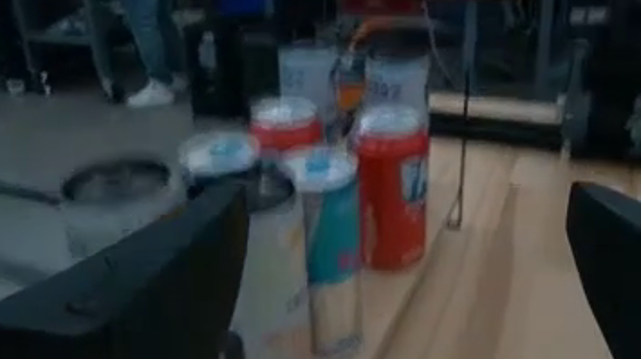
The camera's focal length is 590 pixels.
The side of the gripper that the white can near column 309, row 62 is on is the left.
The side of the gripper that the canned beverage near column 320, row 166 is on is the left.
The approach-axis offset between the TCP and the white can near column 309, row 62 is 426 millimetres.
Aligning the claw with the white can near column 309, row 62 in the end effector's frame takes 65 millimetres left and 86 millimetres down.
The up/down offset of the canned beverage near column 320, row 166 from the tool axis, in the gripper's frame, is 97 millimetres down.
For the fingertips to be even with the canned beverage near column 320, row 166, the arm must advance 226 millimetres.
